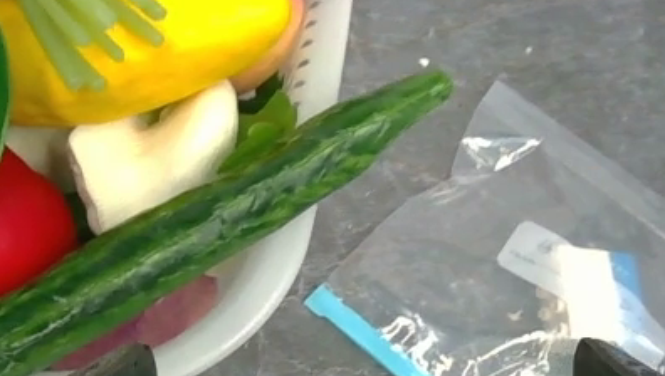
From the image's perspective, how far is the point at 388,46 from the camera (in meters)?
0.550

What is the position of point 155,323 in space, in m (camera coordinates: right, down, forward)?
(-0.067, 0.052, 0.276)

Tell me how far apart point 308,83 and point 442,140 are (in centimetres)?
21.7

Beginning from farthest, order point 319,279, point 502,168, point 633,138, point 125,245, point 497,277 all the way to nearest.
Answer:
point 633,138 → point 502,168 → point 497,277 → point 319,279 → point 125,245

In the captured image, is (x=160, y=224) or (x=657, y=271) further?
(x=657, y=271)

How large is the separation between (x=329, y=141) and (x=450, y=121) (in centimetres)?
27.4

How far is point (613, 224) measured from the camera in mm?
526

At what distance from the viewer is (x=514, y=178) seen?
51.1cm

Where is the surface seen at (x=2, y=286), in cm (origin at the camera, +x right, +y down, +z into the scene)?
(-10.6, 3.2, 23.8)

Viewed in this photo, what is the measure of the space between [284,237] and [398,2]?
34.1 centimetres

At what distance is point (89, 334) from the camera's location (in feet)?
0.774

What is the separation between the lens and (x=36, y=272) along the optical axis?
0.811ft

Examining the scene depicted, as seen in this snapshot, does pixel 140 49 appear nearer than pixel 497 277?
Yes

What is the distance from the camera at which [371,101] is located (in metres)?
0.284

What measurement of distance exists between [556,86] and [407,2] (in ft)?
0.443

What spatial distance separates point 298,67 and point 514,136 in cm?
24.4

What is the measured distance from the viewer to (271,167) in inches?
10.50

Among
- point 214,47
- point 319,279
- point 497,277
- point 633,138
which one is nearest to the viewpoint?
point 214,47

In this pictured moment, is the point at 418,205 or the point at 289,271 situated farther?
the point at 418,205

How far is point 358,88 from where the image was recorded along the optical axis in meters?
0.524

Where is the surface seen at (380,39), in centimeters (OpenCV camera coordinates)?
(3.6, -10.9, 55.0)

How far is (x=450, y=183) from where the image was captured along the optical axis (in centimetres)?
49.9

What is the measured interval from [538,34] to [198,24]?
0.409 meters
